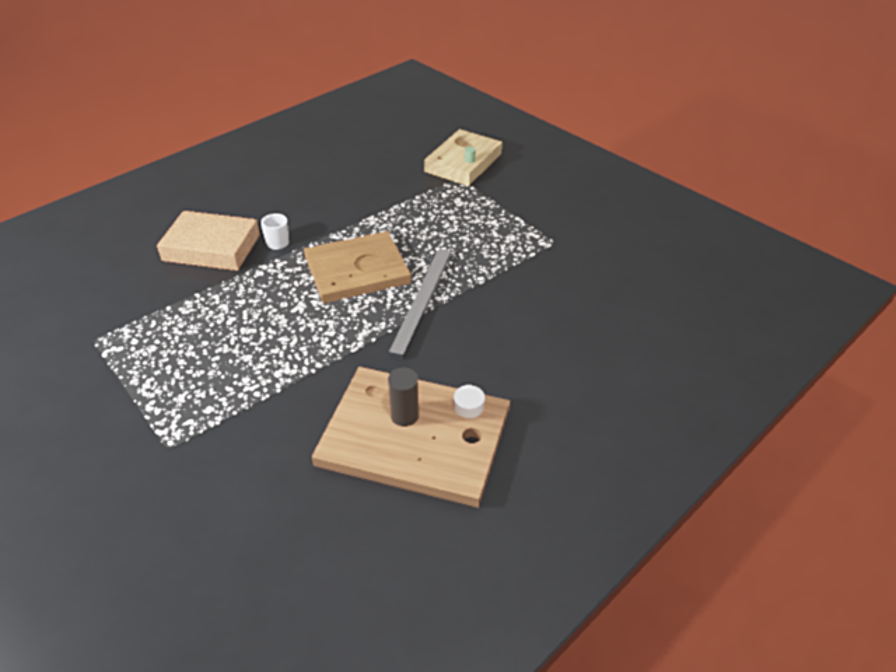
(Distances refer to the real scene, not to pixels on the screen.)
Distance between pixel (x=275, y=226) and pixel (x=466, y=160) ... 31.5 cm
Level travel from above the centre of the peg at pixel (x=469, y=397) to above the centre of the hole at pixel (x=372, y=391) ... 10.9 cm
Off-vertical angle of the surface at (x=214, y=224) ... 90 deg
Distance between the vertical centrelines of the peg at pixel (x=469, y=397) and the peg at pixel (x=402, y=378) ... 7.1 cm
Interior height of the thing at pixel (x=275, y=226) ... 3.0 cm
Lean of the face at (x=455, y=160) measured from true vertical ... 89 deg
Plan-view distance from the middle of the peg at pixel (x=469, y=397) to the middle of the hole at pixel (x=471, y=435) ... 4.0 cm
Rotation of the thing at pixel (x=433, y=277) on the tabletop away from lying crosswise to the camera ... 74 deg
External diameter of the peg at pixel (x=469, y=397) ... 3.3 cm
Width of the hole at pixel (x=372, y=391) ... 1.7 cm
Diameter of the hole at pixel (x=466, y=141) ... 3.9 cm
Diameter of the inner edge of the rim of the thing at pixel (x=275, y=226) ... 2.9 cm
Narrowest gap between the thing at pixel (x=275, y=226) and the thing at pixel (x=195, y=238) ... 1.5 cm
